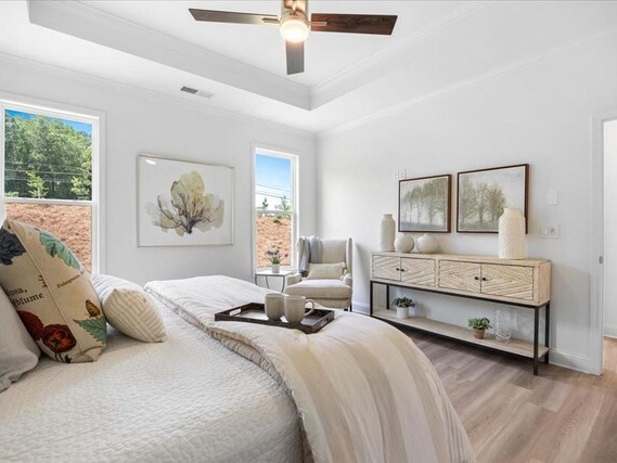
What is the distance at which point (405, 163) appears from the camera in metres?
3.89

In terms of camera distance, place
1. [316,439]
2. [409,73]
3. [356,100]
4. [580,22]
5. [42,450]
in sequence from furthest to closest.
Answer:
[356,100], [409,73], [580,22], [316,439], [42,450]

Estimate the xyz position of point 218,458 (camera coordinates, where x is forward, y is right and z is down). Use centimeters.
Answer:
(72, -20, 50)

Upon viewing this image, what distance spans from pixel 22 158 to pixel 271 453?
11.4 ft

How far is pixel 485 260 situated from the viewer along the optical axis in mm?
2759

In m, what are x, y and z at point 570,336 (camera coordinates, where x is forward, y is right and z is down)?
(2.65, 2.17, 0.87)

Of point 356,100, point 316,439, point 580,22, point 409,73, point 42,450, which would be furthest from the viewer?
point 356,100

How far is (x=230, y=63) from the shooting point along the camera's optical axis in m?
3.30

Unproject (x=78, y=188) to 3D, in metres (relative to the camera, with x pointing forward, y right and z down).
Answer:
(3.16, -2.25, -0.43)

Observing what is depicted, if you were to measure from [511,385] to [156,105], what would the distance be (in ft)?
13.8

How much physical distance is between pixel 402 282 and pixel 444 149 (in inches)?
59.8

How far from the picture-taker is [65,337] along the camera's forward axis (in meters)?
1.02

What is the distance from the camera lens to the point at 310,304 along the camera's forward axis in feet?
4.76

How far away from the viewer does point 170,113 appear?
11.9 feet

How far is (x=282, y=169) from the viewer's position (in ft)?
15.7

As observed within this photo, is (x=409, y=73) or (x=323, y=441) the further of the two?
(x=409, y=73)

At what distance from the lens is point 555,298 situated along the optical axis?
272cm

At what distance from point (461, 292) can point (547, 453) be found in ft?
4.63

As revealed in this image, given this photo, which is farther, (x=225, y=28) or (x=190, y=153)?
(x=190, y=153)

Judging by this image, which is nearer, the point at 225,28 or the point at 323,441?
the point at 323,441

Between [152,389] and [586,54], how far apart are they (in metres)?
3.65

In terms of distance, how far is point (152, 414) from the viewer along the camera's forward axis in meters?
0.75

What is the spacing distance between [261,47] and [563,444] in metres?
3.66
